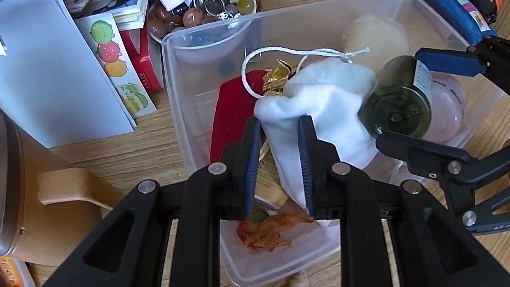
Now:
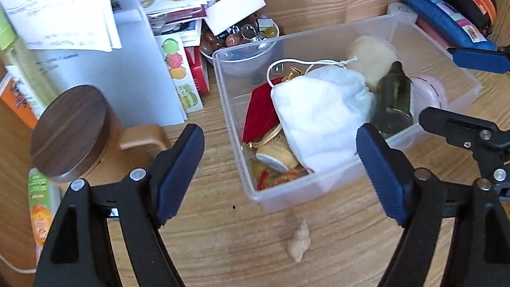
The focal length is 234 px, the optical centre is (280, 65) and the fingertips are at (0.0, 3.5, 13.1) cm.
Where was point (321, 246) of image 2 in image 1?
out of view
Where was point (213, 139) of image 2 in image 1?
[172, 155]
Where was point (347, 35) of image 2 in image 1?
[343, 14]
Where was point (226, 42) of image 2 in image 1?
[184, 20]
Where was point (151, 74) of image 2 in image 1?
[77, 74]
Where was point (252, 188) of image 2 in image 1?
[237, 271]
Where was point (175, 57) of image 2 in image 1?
[110, 47]
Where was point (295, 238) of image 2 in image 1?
out of view
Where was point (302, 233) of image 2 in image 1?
[302, 285]
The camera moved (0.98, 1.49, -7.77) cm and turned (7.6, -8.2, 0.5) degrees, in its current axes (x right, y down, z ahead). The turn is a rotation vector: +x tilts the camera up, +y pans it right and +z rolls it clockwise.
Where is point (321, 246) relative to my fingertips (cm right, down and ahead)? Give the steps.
Same point in image 1: out of view, so can't triangulate
Estimated depth ≈ 15.6 cm
Right of the camera ≈ 3.6 cm
Down from the camera ≈ 15.6 cm
Offset = (right, down, depth) - fingertips = (3.6, 15.6, 15.6) - (0.0, 3.5, 13.1) = (3.6, 12.1, 2.5) cm
If I closed now, would that point be between the fingertips? no
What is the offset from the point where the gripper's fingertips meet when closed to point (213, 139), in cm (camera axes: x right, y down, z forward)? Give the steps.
Same point in image 1: (172, 155)
Lens distortion: too large to triangulate
Estimated depth ≈ 24.4 cm
Right of the camera ≈ -7.5 cm
Down from the camera ≈ 8.2 cm
Offset = (right, down, depth) - fingertips = (-7.5, 8.2, 24.4) - (0.0, 3.5, 13.1) = (-7.5, 4.7, 11.3) cm
If I closed now, would that point be between the fingertips? no
